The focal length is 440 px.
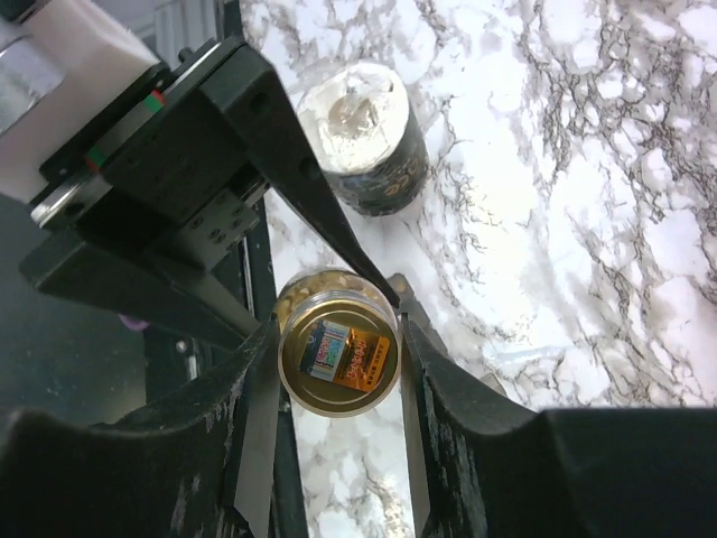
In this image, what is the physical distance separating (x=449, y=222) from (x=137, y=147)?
0.325m

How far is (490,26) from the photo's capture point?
1.498 ft

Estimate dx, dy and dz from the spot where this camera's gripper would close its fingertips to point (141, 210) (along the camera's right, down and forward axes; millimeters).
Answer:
(-72, -41, 6)

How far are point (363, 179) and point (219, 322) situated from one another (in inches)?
8.48

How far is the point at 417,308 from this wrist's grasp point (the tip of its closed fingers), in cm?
23.9

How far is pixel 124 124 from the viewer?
0.130 meters

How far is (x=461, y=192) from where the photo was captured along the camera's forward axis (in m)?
0.422

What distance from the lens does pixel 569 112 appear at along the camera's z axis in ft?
1.350

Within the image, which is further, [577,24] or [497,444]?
[577,24]

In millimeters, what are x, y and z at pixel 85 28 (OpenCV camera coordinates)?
(-69, -61, 109)

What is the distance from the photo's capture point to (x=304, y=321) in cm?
13.4

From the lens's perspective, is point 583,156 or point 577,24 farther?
point 577,24

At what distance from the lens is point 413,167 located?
1.270ft

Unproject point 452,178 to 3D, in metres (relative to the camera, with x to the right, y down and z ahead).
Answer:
(0.088, -0.090, 0.427)

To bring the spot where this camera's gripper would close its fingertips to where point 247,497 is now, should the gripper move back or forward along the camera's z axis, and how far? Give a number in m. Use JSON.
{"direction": "back", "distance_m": 0.066}

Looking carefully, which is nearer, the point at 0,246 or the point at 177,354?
the point at 177,354

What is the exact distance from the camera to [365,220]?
44.1 centimetres

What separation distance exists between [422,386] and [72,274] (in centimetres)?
10.7

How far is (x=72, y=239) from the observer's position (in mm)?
125

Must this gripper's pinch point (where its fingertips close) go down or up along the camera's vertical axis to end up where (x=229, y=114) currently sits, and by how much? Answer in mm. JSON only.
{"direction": "up", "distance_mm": 66}

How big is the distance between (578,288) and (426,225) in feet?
0.476

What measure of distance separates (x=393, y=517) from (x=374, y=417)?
0.269 feet

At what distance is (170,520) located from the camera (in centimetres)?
5.8

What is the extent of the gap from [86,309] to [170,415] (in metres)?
0.523

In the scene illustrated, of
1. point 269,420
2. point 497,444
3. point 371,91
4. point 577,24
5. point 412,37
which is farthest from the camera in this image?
point 412,37

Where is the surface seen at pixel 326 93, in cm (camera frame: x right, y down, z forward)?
(-2.8, -14.4, 35.6)

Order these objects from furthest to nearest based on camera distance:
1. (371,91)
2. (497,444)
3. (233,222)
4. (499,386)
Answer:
(499,386), (371,91), (233,222), (497,444)
